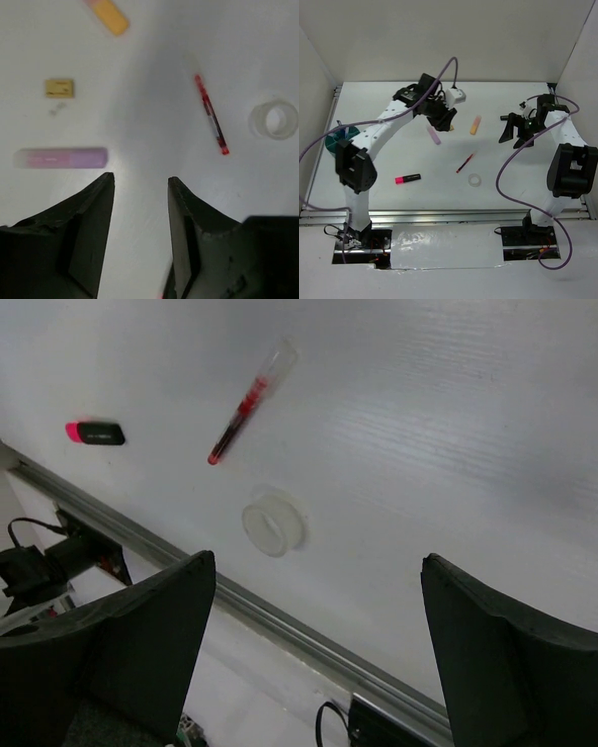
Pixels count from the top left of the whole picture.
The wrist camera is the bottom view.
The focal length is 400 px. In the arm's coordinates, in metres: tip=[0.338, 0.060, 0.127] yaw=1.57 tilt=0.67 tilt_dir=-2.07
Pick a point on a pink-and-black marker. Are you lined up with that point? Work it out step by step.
Pink-and-black marker: pixel (95, 431)
Spot straight below the gripper: (436, 455)
Offset right in the image ≈ -0.385 m
Offset up in the image ≈ -0.069 m, ignoring height (the point only appears above the landing spot because of the viewpoint)
Image right, in the arm's axes = (cos(yaw), sin(yaw)) = (cos(1.57), sin(1.57)) = (0.001, 1.000)
Image up, in the arm's axes = (-sin(yaw), cos(yaw)) = (-1.000, 0.001)
Move = offset right · image right + offset up · image up = -0.385 · (0.001, 1.000) + (-0.069) · (-1.000, 0.001) = (0.069, -0.385) m
New position = tip + move = (0.338, 0.060) + (0.069, -0.385) = (0.407, -0.325) m
Distance to move = √(0.069² + (-0.385)²) = 0.391 m
Lined up (within 0.02 m)? 0.391 ≥ 0.02, so no
